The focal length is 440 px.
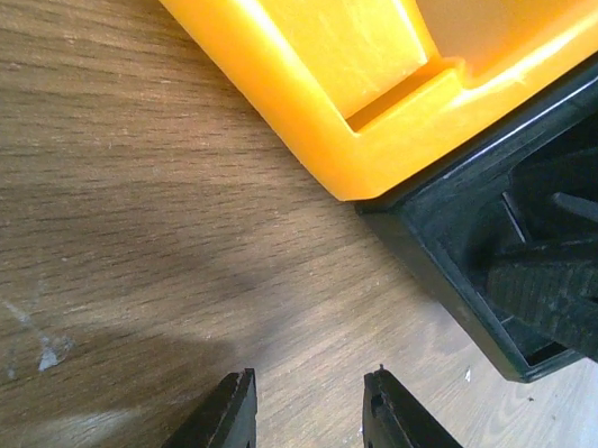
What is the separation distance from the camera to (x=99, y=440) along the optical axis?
0.246ft

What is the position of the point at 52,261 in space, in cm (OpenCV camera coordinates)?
(-3.9, 0.6, 7.0)

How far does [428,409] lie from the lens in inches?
6.53

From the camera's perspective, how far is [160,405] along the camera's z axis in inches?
3.29

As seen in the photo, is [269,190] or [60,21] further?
[269,190]

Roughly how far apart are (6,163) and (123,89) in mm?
24

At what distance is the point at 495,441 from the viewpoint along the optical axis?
8.72 inches

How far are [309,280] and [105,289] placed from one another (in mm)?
54

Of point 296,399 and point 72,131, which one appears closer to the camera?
point 72,131

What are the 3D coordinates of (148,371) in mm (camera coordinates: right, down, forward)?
(-28, 28, 82)

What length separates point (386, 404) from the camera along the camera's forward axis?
0.249ft

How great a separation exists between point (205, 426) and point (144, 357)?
0.02 m

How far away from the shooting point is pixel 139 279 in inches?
3.20

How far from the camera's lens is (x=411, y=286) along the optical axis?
0.16 m

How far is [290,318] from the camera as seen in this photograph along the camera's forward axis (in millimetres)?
110

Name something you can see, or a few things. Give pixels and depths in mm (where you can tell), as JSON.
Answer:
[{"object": "brown wood-grain worktop", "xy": [94, 192], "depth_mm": 76}, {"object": "bright orange plastic bin", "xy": [319, 57]}]
